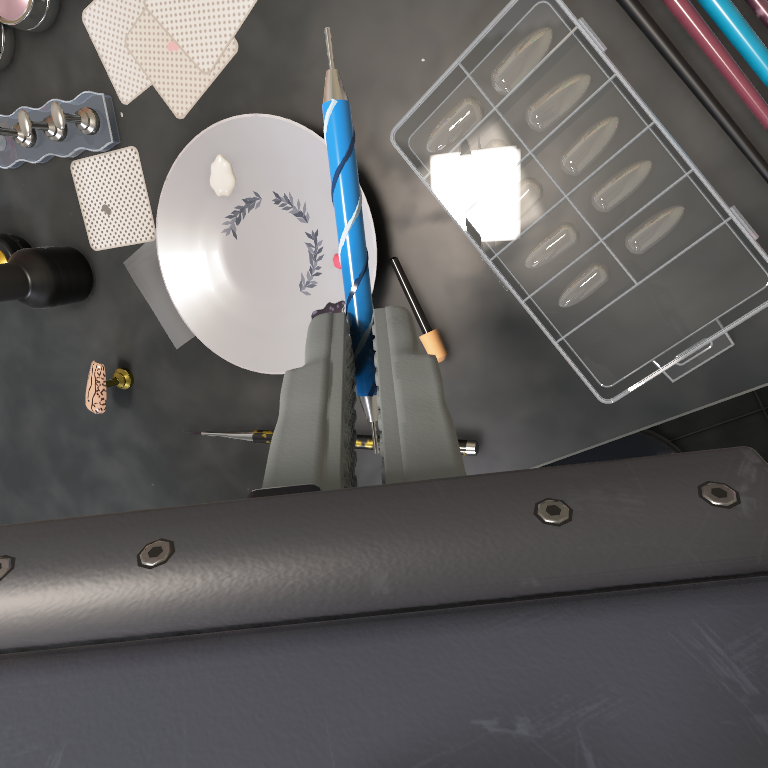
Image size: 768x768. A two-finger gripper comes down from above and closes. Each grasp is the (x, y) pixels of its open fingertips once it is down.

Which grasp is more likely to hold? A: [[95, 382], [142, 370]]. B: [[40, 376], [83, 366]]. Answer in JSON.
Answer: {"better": "A", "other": "misses"}

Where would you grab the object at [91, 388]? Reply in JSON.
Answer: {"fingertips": [[117, 436], [120, 320]]}

